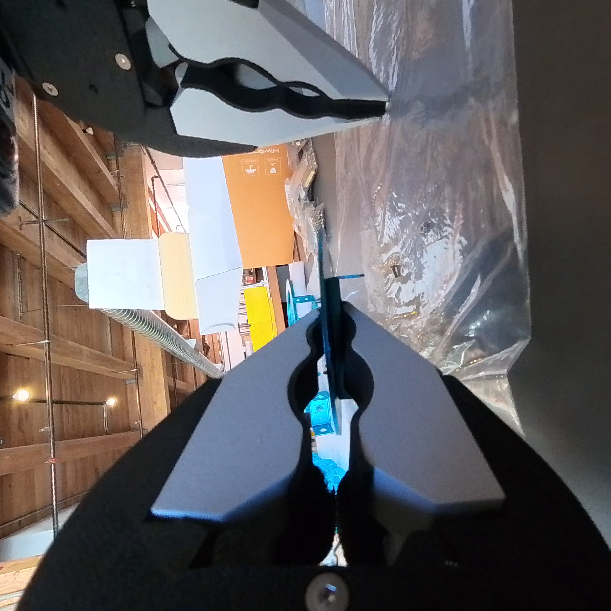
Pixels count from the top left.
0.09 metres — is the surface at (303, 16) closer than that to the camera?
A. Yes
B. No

B. No

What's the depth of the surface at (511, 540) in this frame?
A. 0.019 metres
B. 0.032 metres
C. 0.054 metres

C. 0.054 metres

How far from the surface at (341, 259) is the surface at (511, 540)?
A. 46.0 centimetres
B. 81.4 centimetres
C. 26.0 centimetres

C. 26.0 centimetres

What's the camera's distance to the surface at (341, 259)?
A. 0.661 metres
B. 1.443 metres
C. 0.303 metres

C. 0.303 metres

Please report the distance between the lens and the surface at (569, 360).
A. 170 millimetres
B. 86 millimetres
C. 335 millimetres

B. 86 millimetres

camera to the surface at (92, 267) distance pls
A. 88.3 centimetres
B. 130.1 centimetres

B. 130.1 centimetres

